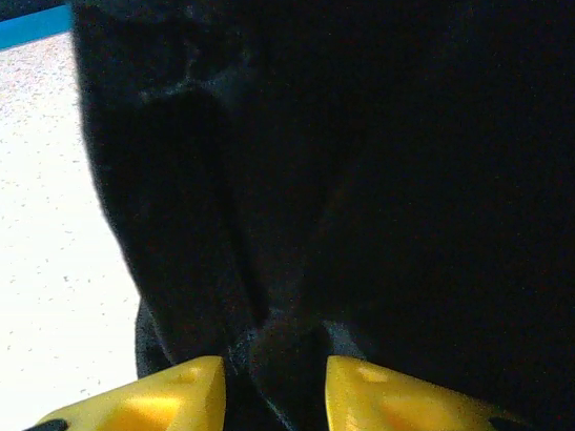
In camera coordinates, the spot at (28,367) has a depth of 26.3 cm.
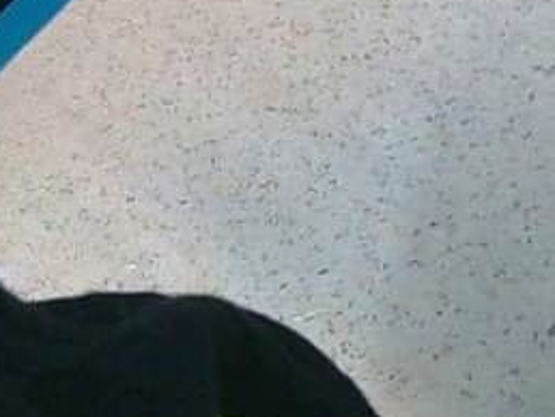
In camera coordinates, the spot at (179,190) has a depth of 42.4 cm.
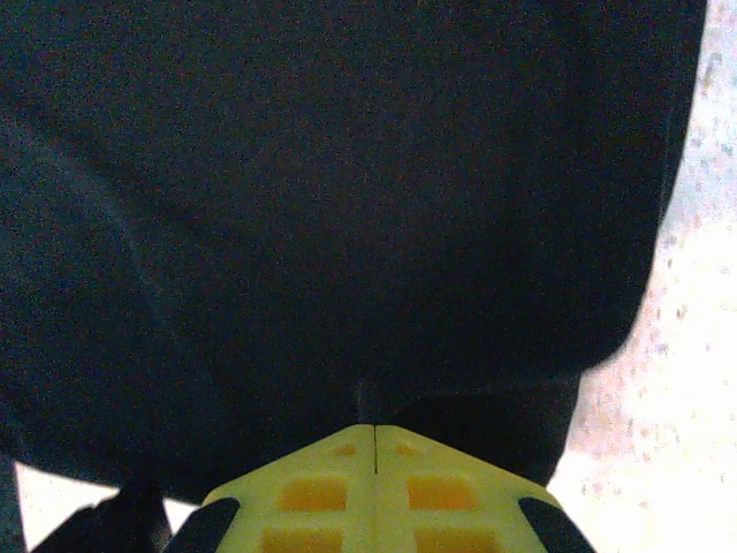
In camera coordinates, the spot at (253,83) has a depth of 20.9 cm.
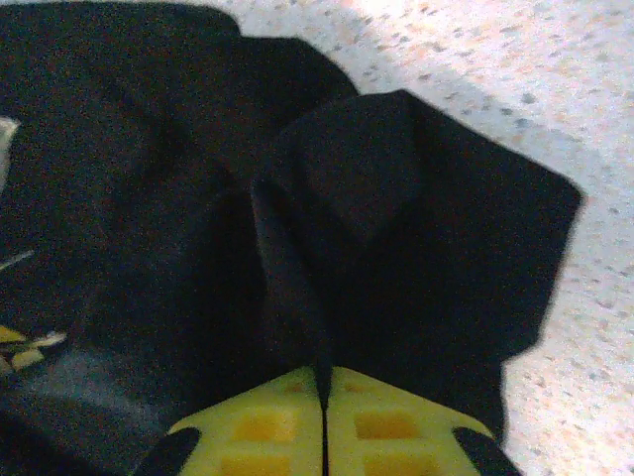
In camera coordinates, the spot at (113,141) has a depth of 10.6 cm.
